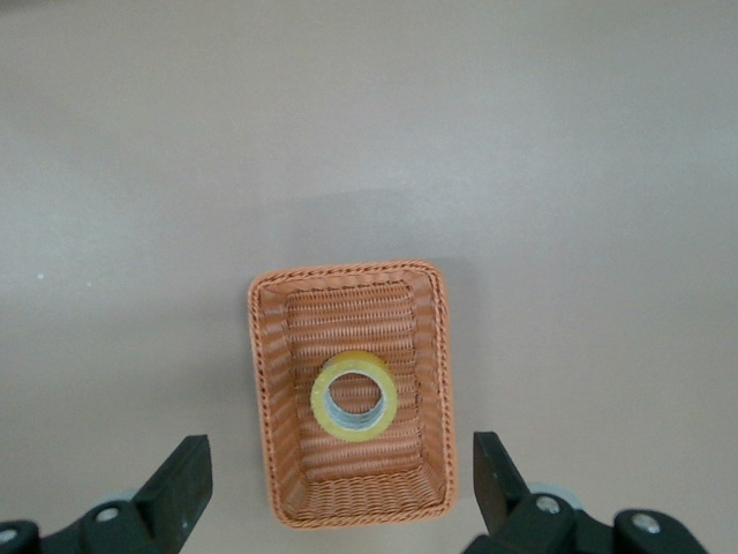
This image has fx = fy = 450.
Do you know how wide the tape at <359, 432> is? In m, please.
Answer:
0.110 meters
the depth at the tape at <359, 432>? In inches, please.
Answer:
22.7 inches
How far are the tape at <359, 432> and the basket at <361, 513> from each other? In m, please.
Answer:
0.109 meters
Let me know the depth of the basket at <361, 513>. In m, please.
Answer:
0.581 meters
